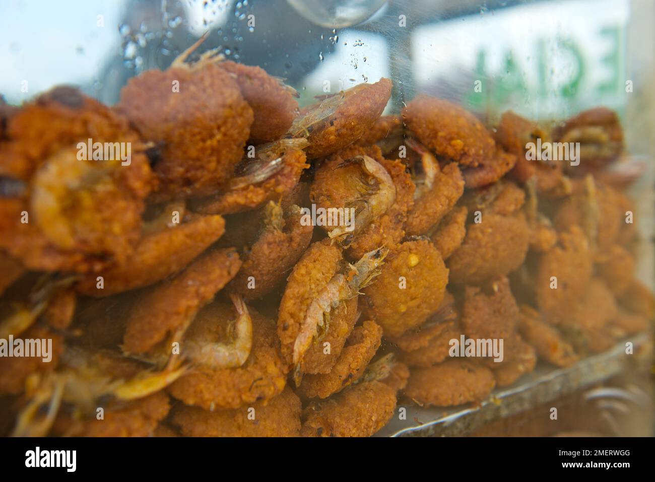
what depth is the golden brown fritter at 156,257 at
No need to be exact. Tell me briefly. The golden brown fritter at 156,257 lies at roughly 20 centimetres from the camera.
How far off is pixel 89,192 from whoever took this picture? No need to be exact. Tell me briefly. Pixel 89,192 appears at a camera distance of 19 centimetres.
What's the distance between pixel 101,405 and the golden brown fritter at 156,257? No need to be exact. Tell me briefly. Between pixel 101,405 and the golden brown fritter at 156,257, the distance is 6 centimetres.
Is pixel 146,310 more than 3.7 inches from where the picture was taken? yes
